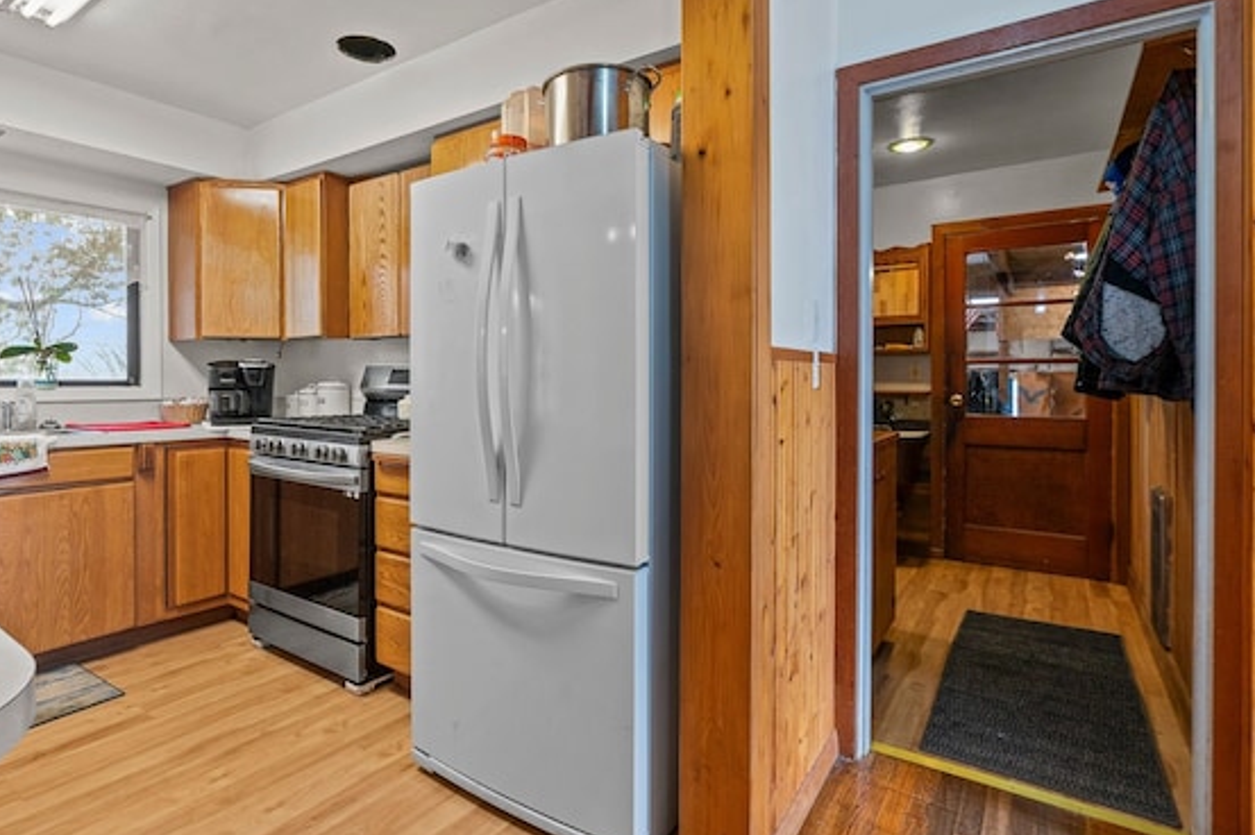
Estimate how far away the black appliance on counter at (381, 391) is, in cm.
346.4
